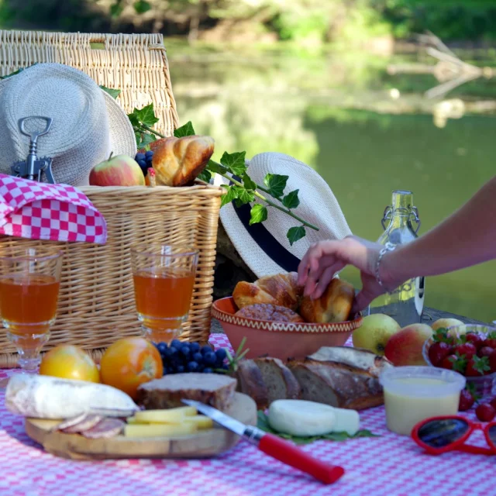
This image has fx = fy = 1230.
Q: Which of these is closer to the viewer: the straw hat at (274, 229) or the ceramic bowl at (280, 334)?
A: the ceramic bowl
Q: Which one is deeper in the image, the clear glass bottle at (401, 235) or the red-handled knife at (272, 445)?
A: the clear glass bottle
